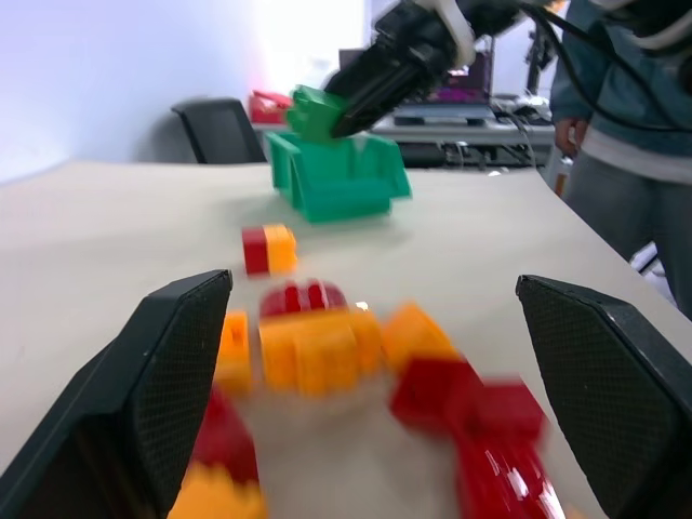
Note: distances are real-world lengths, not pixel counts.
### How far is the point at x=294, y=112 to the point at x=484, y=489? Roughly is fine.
24 centimetres

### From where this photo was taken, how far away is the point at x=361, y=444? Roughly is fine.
21 centimetres

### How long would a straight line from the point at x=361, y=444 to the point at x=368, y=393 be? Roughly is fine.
4 centimetres

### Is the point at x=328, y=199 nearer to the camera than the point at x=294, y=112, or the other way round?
the point at x=294, y=112

